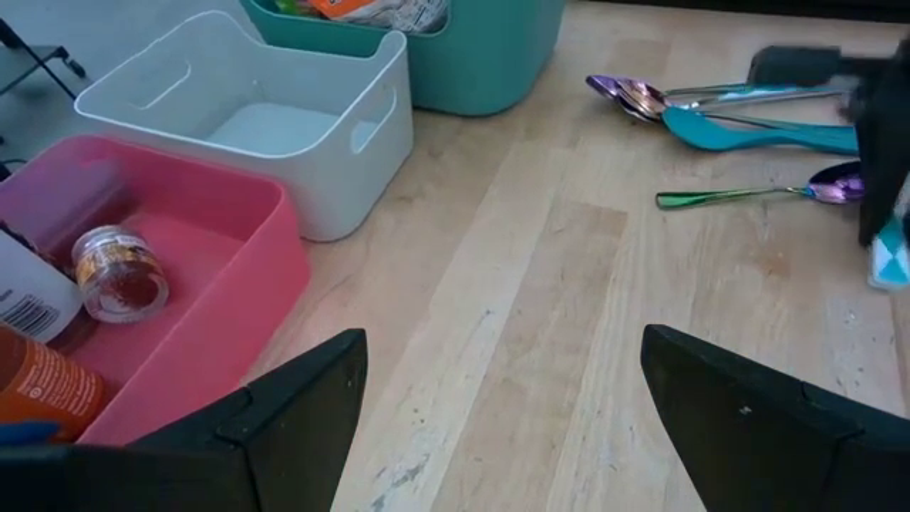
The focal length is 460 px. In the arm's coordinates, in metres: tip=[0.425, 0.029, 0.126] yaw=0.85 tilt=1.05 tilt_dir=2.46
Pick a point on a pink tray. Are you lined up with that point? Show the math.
Pink tray: pixel (209, 212)
Where the gripper would land, going straight down: (500, 486)
Gap right in the image ≈ -0.182 m
Gap up in the image ≈ 0.161 m
Image right, in the arm's axes = (cos(yaw), sin(yaw)) = (cos(0.85), sin(0.85)) = (0.660, 0.751)
Image up, in the arm's axes = (-sin(yaw), cos(yaw)) = (-0.751, 0.660)
Move = gap right · image right + gap up · image up = -0.182 · (0.660, 0.751) + 0.161 · (-0.751, 0.660) = (-0.241, -0.030) m
New position = tip + move = (0.425, 0.029) + (-0.241, -0.030) = (0.184, -0.001) m
Length of the move = √((-0.241)² + (-0.030)²) = 0.243 m
Lined up (within 0.02 m)? 0.243 ≥ 0.02, so no
